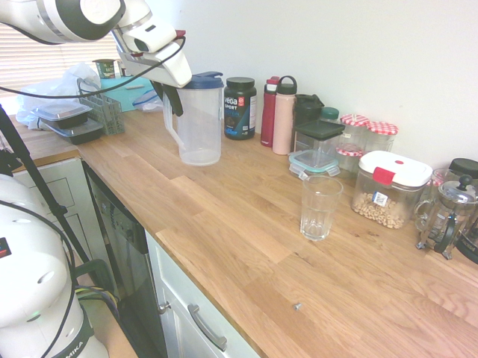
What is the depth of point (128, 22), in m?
0.511
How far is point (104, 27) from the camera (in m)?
0.445
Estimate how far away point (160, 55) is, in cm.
52.2
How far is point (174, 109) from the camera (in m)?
0.671
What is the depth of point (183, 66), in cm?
55.1
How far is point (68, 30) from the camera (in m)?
0.446
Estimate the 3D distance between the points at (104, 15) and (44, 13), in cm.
9.0
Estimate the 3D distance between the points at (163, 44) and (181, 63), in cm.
4.5
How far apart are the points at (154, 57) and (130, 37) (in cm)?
5.3
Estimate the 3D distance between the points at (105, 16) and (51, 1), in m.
0.073
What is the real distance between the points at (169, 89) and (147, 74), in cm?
5.3
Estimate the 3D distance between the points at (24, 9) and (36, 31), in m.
0.032
